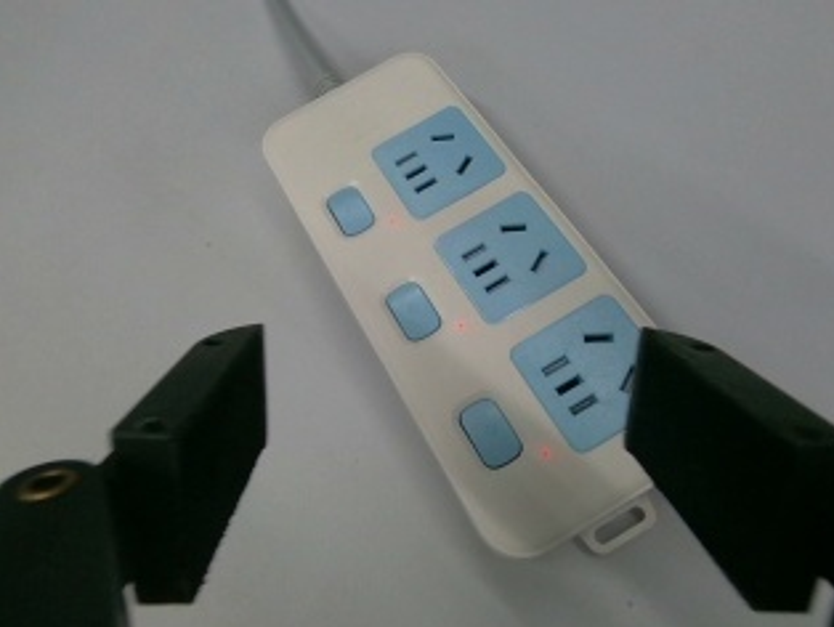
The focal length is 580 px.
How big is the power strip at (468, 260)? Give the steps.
Actual size ≈ 17.3 cm
Edge pixels: (362, 76), (629, 539)
Size in the image = √((629 − 362)² + (539 − 76)²) = 534 px
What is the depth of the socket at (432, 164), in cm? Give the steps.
Actual size ≈ 3.3 cm
Edge pixels: (393, 187), (481, 137)
Size in the image = √((481 − 393)² + (187 − 137)²) = 101 px
Distance from the camera = focal length × actual size ÷ size in the image = 580 × 3.3 ÷ 101 = 19.0 cm
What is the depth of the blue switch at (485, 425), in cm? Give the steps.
Actual size ≈ 1.8 cm
Edge pixels: (473, 404), (508, 463)
Size in the image = √((508 − 473)² + (463 − 404)²) = 69 px
Distance from the camera = focal length × actual size ÷ size in the image = 580 × 1.8 ÷ 69 = 15.1 cm
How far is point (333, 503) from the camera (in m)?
0.182
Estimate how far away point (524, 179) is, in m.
0.181
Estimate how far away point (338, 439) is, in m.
0.189
